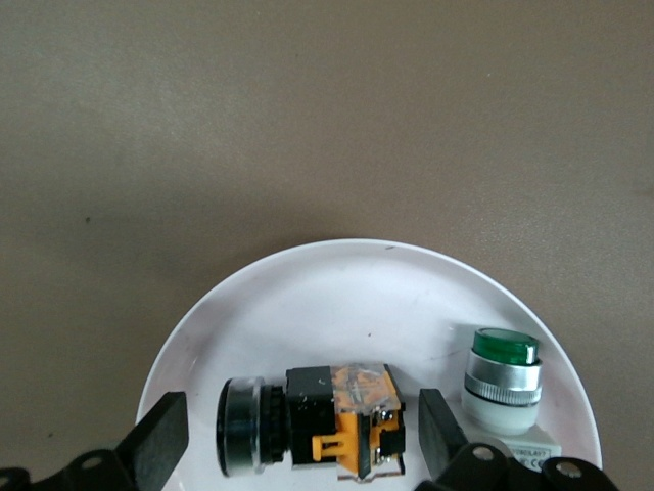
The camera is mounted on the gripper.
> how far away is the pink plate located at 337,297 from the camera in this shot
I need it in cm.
17.0 centimetres, roughly.
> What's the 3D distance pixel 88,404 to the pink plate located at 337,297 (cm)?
About 12.9 centimetres.
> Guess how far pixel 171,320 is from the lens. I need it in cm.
Looks like 18.0 centimetres.
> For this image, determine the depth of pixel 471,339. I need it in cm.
About 16.5 centimetres from the camera.
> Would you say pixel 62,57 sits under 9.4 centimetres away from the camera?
no
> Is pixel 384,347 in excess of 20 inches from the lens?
no
